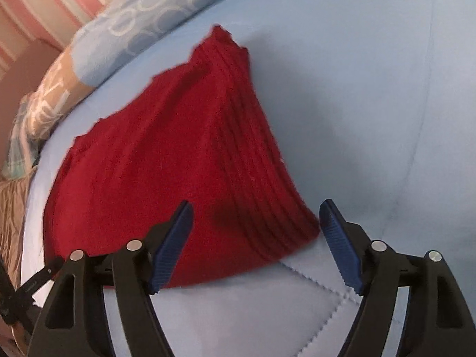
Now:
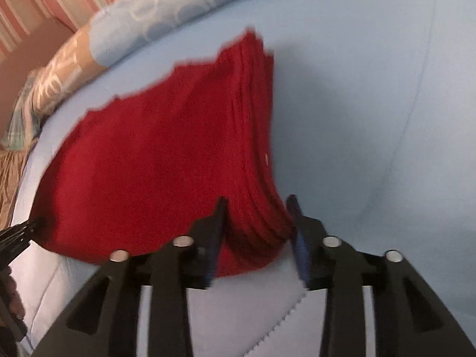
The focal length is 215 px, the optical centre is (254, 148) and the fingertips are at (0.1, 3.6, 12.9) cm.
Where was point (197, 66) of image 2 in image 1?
[172, 73]
